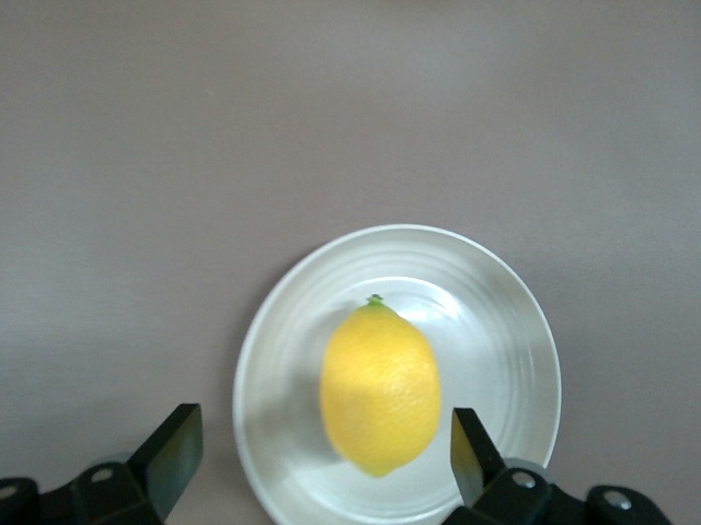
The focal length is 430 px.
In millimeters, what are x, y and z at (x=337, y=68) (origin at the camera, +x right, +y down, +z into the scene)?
(-10, -130, 275)

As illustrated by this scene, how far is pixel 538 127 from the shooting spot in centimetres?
30.3

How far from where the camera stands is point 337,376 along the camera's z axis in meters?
0.202

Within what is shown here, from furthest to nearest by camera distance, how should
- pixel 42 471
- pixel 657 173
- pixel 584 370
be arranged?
1. pixel 657 173
2. pixel 584 370
3. pixel 42 471

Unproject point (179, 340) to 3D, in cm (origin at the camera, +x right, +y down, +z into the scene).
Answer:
(-9.8, 4.1, 23.8)

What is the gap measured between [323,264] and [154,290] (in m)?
0.096

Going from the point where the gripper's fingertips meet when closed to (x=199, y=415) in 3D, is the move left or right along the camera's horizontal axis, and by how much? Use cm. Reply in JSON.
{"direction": "left", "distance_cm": 4.4}

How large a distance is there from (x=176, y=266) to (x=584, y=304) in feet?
0.884

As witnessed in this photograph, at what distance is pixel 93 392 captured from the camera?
226 millimetres

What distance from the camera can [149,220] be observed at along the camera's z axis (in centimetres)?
24.1

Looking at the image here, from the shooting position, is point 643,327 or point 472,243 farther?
point 643,327

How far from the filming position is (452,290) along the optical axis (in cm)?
26.1

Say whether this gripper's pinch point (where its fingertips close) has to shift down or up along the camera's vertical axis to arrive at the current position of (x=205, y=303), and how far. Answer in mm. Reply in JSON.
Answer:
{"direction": "up", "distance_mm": 41}

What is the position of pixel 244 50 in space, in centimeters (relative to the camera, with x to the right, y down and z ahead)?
(-6.8, -13.5, 26.3)

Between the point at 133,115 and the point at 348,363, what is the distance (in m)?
0.189

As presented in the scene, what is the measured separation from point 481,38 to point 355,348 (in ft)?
0.795

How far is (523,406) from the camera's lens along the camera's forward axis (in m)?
0.255

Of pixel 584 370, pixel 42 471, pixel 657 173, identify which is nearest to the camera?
pixel 42 471

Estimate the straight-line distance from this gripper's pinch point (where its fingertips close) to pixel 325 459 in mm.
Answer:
88

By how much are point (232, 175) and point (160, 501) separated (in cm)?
18.2

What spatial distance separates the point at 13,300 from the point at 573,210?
351 mm

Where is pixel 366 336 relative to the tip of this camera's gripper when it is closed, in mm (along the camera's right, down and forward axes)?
(16, -29, 41)

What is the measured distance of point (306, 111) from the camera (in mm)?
268

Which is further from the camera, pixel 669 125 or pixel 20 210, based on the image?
pixel 669 125

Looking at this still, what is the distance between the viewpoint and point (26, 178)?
0.752 ft

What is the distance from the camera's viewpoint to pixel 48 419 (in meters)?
0.220

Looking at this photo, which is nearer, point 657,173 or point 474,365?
point 474,365
